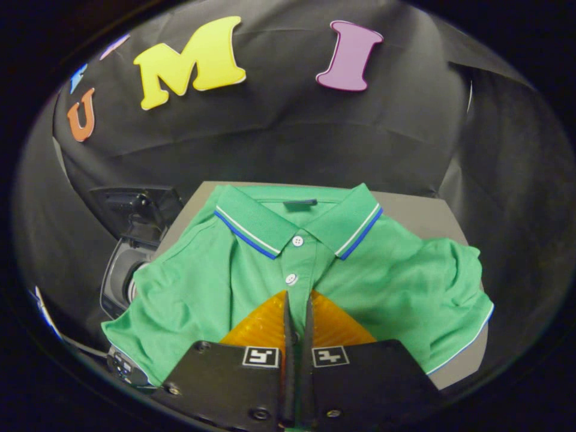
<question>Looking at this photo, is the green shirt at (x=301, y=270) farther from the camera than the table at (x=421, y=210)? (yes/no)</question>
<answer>No</answer>
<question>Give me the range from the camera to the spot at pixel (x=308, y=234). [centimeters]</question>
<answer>16.0 centimeters</answer>
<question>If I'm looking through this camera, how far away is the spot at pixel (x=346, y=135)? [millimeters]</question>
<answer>514 millimeters</answer>
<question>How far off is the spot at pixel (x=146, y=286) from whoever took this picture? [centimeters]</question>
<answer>13.5 centimeters</answer>
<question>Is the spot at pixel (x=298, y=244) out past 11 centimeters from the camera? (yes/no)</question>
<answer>Yes</answer>
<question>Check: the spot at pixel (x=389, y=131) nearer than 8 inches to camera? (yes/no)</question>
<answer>No</answer>
